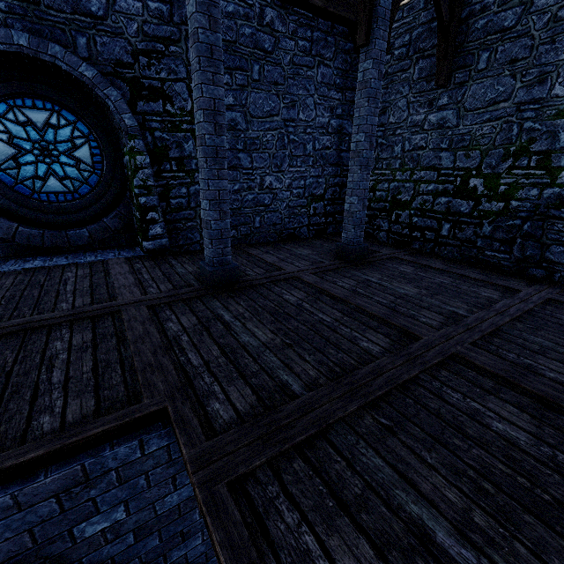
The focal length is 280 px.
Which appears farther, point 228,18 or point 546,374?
point 228,18

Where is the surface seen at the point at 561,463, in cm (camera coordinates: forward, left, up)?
(195, -193, -125)

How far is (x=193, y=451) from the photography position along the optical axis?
1941mm

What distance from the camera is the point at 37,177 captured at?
6.09 m

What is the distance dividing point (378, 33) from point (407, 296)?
15.6ft

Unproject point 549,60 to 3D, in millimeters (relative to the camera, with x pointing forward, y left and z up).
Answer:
(5094, -4831, 4003)

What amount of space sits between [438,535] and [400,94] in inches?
355

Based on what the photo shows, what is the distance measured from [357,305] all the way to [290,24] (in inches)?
284

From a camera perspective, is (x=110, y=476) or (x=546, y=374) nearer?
(x=110, y=476)

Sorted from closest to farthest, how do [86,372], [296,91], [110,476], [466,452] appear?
[466,452], [110,476], [86,372], [296,91]

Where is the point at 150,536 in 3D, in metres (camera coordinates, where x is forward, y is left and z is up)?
(2.56, 1.20, -2.31)

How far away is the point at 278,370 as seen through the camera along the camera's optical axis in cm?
283

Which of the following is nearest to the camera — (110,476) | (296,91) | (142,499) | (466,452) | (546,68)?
(466,452)

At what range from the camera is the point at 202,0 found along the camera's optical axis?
3.55m

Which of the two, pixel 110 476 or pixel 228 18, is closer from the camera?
pixel 110 476

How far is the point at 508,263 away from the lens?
5996 millimetres

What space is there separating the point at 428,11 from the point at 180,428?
31.6 ft

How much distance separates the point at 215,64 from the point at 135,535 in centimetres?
536

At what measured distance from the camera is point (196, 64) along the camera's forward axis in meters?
3.79

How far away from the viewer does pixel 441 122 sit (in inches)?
266

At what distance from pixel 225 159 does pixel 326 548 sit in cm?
446

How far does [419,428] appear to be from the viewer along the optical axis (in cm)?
220

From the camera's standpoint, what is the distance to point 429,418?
2297 mm
